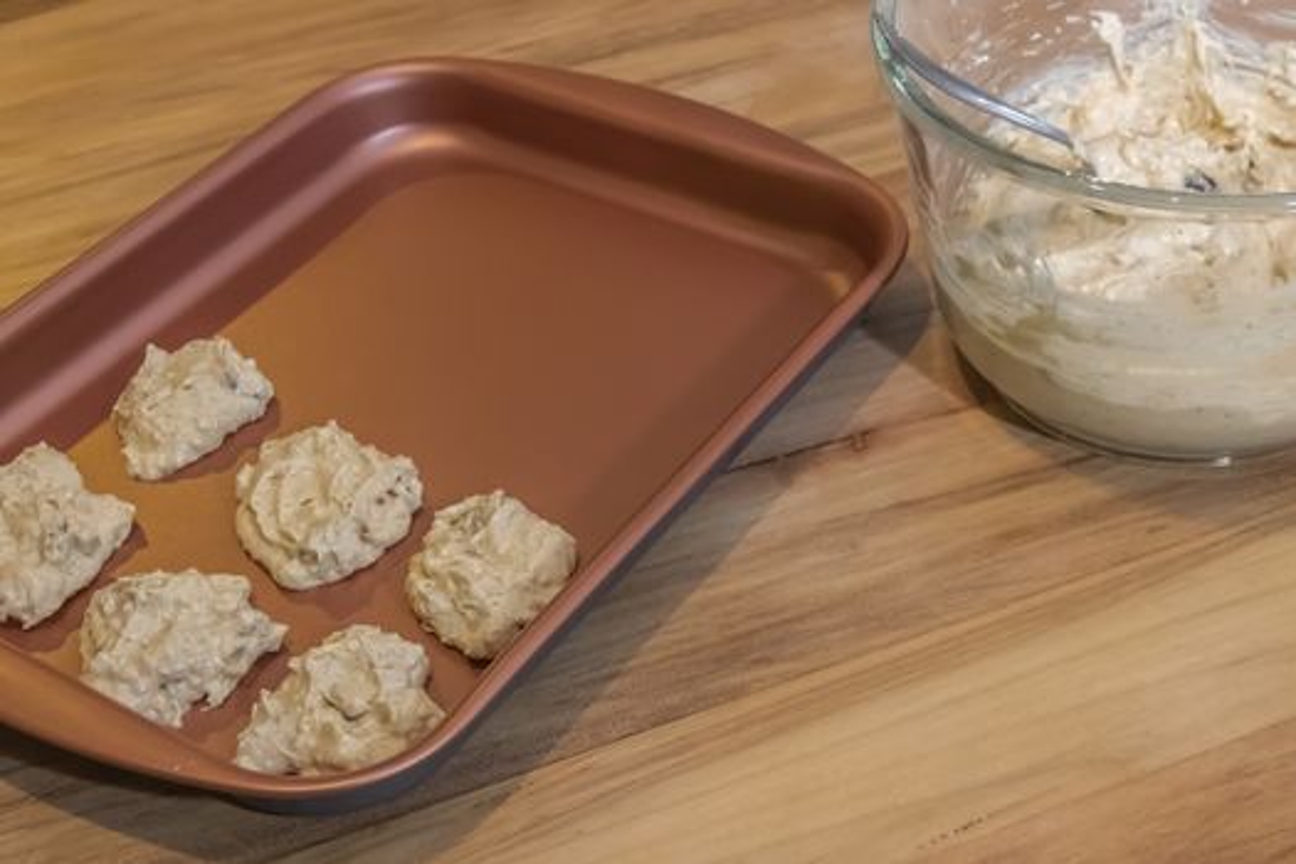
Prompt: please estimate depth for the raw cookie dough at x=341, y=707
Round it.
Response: 72cm

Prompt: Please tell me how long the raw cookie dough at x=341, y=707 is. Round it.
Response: 6cm

